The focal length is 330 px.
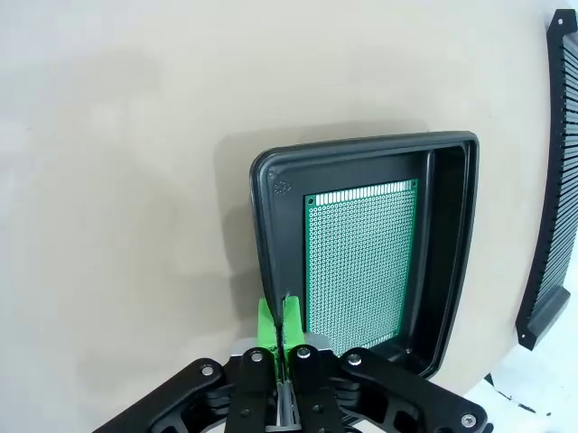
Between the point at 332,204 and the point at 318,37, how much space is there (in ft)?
0.272

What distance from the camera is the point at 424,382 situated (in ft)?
0.279

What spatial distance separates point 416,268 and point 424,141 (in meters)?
0.089

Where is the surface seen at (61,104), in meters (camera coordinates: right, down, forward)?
(-0.089, -0.046, 0.101)

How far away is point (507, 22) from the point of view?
21.2 cm

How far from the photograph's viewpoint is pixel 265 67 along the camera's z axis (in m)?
0.135

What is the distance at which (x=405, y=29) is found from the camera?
164 millimetres

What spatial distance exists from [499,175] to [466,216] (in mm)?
128

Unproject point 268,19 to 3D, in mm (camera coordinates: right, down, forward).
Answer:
(-9, -92, 129)

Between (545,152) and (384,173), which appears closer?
(384,173)

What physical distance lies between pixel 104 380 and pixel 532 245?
464 millimetres

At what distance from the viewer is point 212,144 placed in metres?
0.135

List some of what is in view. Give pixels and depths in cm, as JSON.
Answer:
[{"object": "green BCB", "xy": [361, 262], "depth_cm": 17.2}]

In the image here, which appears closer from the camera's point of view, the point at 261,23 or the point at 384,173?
the point at 261,23

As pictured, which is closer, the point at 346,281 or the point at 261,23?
the point at 261,23

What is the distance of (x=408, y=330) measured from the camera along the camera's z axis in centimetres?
21.1

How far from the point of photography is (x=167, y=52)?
11.5cm

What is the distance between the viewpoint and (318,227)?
0.153 metres
